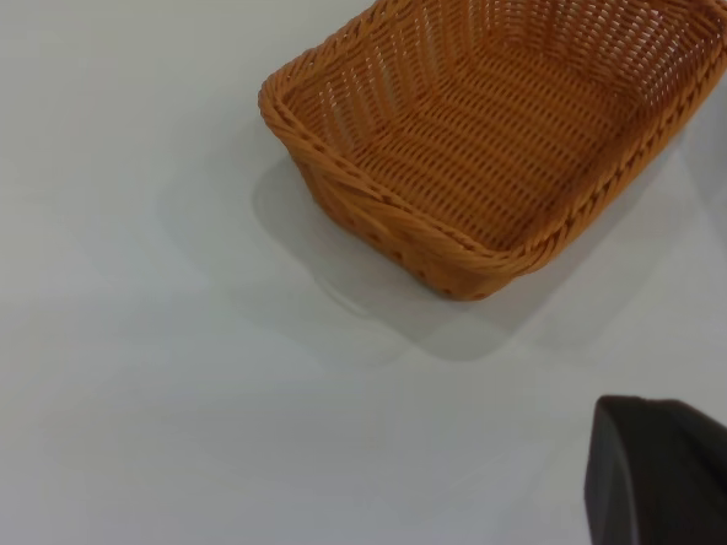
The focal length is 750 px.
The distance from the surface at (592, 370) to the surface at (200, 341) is 0.241 metres.
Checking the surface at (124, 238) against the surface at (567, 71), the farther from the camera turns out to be the surface at (567, 71).
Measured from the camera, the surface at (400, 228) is 0.438 metres away.
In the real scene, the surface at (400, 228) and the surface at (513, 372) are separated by 0.113 metres, point to point.
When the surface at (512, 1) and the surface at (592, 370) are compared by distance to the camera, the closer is the surface at (592, 370).
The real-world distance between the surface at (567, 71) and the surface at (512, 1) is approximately 0.070 metres.
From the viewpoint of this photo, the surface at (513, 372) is 0.458 metres away.
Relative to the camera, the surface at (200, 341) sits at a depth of 0.467 metres.
